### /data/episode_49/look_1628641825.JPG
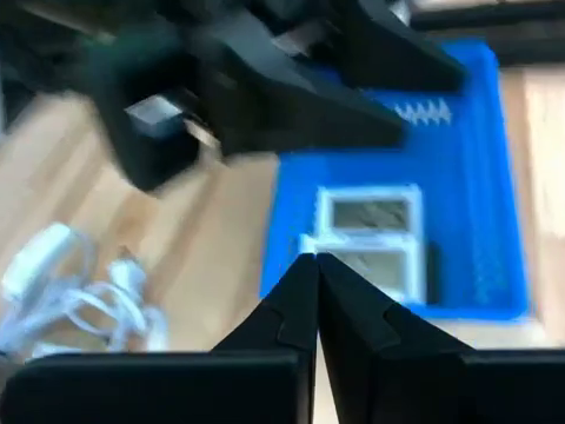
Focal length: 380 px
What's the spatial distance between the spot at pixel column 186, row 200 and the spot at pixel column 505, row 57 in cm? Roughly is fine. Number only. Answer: 28
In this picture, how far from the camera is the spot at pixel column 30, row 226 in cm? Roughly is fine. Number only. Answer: 35
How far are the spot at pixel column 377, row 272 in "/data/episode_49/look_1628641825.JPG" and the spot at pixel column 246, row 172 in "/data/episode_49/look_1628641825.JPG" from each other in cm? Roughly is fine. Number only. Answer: 15
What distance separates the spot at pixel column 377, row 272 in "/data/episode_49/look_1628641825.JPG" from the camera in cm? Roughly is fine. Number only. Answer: 20
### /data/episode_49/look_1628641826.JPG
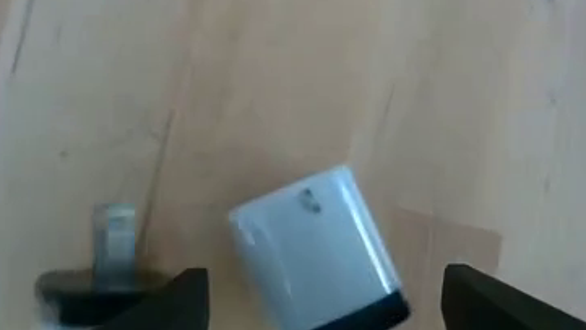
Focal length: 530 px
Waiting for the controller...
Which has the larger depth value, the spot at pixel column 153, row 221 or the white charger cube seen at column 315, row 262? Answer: spot at pixel column 153, row 221
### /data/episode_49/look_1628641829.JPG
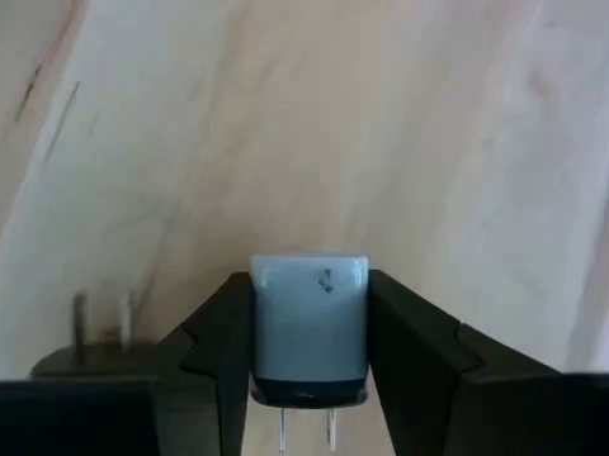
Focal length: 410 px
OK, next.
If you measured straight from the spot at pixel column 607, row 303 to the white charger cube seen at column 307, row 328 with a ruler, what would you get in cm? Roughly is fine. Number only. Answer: 12
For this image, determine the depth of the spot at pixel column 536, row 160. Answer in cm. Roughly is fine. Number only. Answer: 15
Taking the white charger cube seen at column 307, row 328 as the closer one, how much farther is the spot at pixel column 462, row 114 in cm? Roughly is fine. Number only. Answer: 5
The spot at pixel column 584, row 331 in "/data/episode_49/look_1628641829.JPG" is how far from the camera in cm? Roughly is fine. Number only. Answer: 15
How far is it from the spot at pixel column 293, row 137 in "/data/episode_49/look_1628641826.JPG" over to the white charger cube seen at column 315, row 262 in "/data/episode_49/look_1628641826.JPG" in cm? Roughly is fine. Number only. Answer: 4
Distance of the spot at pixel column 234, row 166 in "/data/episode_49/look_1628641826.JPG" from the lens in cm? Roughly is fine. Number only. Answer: 14
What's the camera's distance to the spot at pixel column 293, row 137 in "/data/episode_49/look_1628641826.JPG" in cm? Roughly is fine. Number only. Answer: 14
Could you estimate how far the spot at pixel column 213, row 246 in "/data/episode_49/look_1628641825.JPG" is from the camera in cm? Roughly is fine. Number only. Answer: 28
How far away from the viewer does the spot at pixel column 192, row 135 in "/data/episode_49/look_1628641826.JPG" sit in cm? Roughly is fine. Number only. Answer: 14
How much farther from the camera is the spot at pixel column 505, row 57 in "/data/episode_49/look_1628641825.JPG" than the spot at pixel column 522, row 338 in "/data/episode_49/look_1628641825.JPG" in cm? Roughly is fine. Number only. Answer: 11
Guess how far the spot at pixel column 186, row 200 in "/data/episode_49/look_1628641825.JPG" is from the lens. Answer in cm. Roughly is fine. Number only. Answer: 31
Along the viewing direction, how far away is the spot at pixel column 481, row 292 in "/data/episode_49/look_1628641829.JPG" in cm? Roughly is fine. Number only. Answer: 15
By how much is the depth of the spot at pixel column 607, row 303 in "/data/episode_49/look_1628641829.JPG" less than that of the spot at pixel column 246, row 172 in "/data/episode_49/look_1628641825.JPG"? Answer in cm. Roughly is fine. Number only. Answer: 16
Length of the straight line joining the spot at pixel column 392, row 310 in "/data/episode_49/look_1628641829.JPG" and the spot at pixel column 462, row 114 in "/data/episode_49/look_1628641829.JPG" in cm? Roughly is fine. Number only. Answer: 9
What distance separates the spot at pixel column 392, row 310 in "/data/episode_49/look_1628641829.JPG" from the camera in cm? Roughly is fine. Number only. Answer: 8
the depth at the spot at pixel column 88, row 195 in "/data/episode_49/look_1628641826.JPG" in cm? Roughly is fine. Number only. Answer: 14
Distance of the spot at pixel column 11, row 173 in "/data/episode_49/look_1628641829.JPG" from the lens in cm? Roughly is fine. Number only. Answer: 12
